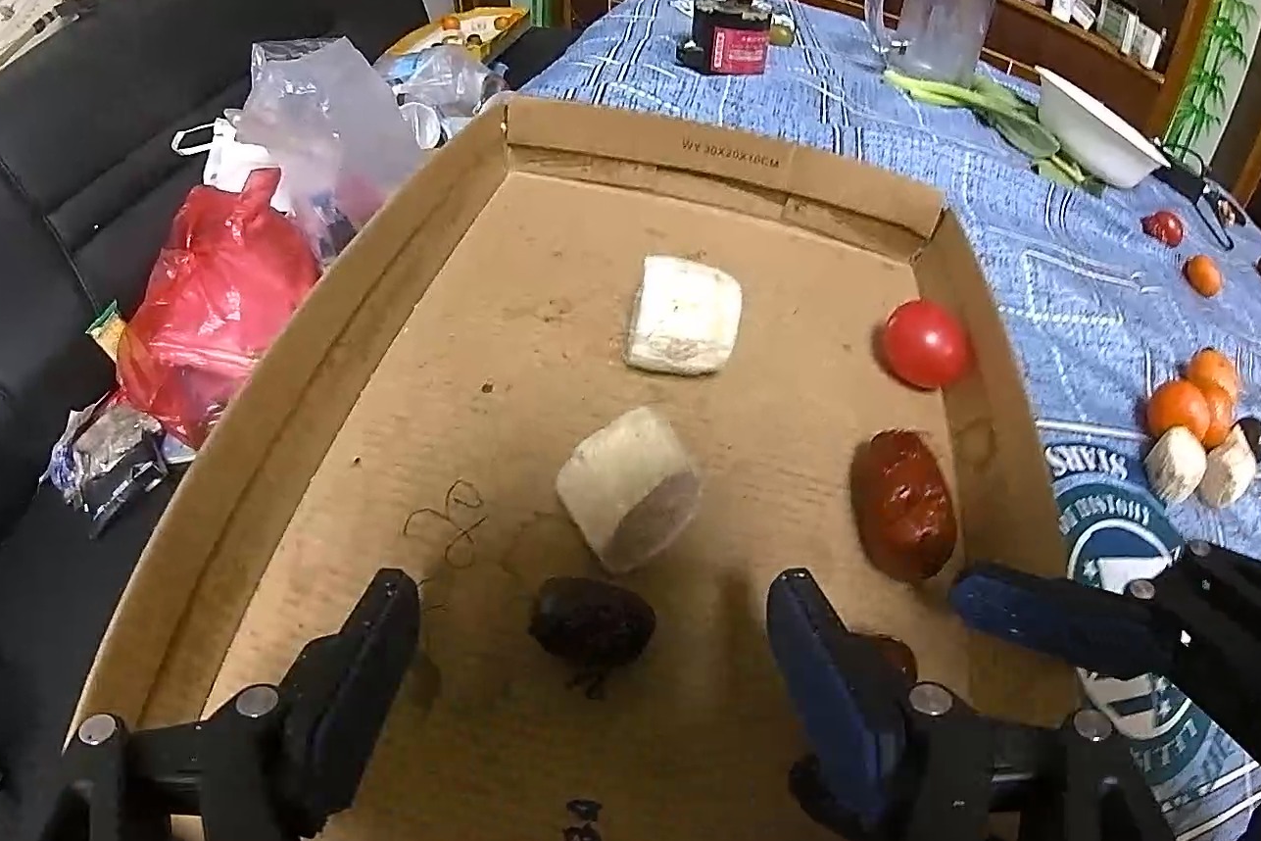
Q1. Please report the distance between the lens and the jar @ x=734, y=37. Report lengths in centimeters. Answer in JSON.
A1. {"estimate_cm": 35.1}

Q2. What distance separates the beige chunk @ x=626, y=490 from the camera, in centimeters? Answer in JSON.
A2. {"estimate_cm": 12.7}

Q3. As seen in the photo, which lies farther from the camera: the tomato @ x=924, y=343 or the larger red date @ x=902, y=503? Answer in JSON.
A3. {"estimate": "tomato"}

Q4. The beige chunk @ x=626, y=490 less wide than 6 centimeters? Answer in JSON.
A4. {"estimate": true}

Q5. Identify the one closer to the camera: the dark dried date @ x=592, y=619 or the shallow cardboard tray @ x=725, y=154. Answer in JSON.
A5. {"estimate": "dark dried date"}

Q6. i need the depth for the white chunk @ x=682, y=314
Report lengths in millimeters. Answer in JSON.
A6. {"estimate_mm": 166}

